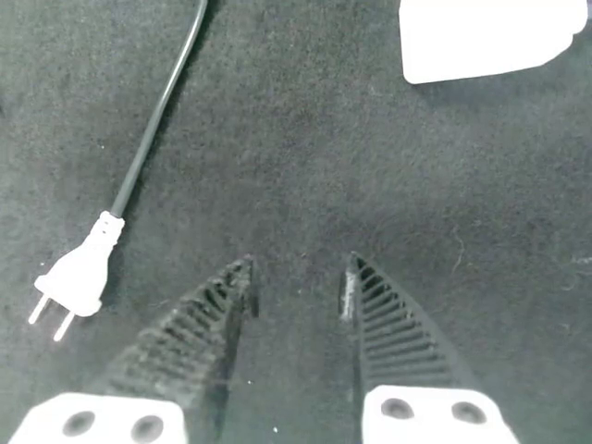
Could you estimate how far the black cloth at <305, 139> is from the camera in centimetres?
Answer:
15.5
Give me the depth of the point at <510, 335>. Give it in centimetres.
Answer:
15.1
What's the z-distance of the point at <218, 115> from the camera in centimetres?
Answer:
15.9
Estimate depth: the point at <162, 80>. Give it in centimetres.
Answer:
16.0
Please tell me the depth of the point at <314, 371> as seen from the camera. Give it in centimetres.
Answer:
16.0
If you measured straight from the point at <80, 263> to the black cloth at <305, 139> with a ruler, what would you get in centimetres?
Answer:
9.7
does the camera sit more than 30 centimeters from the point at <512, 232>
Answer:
No.
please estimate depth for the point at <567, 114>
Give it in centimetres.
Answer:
14.4
